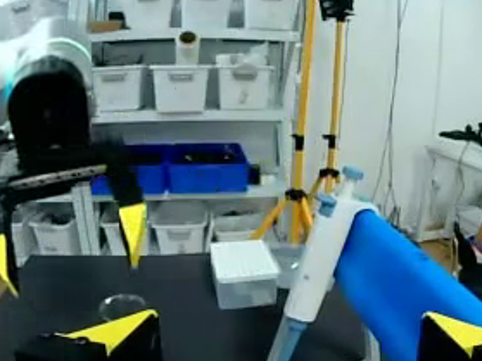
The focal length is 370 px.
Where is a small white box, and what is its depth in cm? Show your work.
Position in the image: (246, 272)
Edge pixels: (213, 277), (278, 270)
Size in pixels = √((278 − 213)² + (277 − 270)²) = 65 px
Physical size ≈ 10.8 cm
Distance from the camera = focal length × physical size / size in pixels = 370 × 10.8 / 65 = 61.5 cm
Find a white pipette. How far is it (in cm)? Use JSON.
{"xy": [313, 275], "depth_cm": 30.8}
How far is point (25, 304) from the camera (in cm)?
50.5
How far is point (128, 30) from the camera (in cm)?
154.0
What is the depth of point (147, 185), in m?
1.749
